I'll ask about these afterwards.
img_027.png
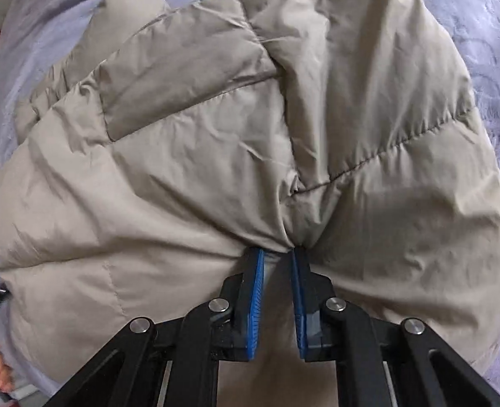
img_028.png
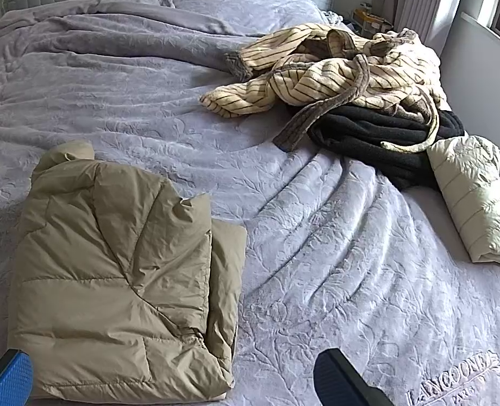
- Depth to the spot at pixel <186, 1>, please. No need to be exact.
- approx. 122 centimetres
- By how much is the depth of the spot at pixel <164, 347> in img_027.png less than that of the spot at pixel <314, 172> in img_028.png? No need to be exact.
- 58 centimetres
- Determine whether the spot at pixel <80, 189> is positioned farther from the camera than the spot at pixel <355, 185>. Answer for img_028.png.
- no
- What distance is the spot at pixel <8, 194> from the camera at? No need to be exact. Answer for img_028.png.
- approx. 52 centimetres
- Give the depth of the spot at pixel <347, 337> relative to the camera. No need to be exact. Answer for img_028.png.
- approx. 43 centimetres
